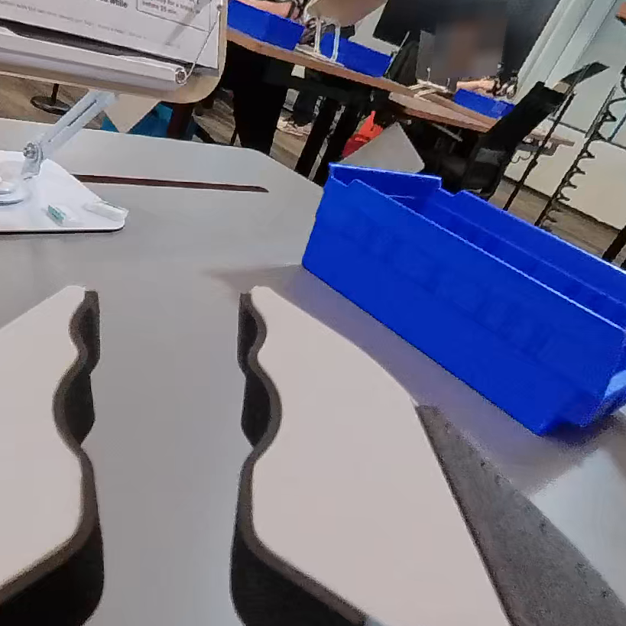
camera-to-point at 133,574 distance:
23.8 cm
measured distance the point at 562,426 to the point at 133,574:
41.0 cm
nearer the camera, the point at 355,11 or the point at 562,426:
the point at 562,426
